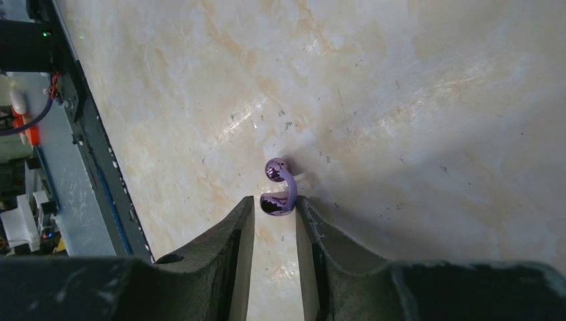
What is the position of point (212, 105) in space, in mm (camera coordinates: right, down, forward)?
(-46, -37, 188)

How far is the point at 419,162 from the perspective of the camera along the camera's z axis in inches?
4.23

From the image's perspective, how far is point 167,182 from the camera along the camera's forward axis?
0.260 m

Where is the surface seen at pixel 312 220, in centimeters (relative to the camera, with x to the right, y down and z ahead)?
(1.1, 2.1, 10.6)

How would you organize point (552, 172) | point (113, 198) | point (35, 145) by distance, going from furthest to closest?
point (35, 145) > point (113, 198) > point (552, 172)

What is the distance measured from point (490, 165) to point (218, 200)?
0.540ft

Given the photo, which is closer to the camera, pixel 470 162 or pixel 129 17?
pixel 470 162

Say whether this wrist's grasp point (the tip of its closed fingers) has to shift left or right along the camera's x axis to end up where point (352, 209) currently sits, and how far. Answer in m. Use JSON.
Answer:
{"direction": "right", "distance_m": 0.035}

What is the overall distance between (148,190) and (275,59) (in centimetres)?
21.8

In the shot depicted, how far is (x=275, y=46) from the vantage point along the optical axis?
0.465 ft

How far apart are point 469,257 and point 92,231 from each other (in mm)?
552

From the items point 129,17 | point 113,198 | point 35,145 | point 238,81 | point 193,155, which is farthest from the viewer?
point 35,145

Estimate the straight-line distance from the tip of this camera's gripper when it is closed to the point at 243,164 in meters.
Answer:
0.041

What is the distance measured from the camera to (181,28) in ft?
0.636

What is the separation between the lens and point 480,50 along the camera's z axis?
0.087 metres

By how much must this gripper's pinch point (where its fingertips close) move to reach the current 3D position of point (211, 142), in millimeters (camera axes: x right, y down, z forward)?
(-45, -34, 49)

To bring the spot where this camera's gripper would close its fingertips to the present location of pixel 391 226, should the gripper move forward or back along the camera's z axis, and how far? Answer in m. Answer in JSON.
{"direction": "back", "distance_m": 0.029}

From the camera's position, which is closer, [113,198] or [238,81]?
[238,81]

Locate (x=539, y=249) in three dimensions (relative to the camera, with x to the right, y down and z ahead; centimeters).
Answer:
(7.9, 2.7, 8.8)

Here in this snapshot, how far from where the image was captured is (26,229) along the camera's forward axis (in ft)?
2.922

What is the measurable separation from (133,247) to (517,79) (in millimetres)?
405

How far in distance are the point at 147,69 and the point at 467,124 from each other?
0.776 ft

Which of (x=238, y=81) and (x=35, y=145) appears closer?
(x=238, y=81)

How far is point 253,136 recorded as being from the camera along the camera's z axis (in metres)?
0.167

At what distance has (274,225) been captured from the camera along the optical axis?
0.172 metres

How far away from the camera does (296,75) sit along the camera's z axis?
5.39 inches

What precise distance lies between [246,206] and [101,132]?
0.318 meters
